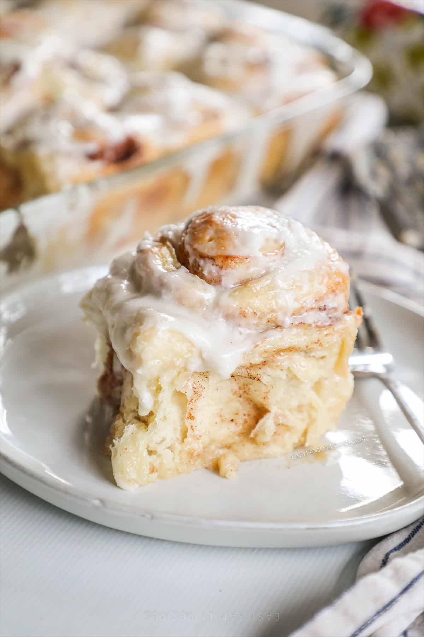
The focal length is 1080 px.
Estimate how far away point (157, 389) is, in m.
0.292
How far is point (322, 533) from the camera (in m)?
0.273
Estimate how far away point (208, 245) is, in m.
0.300
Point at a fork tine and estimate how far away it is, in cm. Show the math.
Position in the image: (366, 318)
Endpoints: (352, 274), (376, 348)
Span in the image = √((376 − 352)² + (348 − 274)²) = 78 px
Physical span ≈ 2.6 cm
Distance = focal length × physical span ÷ span in the image = 1080 × 2.6 ÷ 78 = 36.0 cm
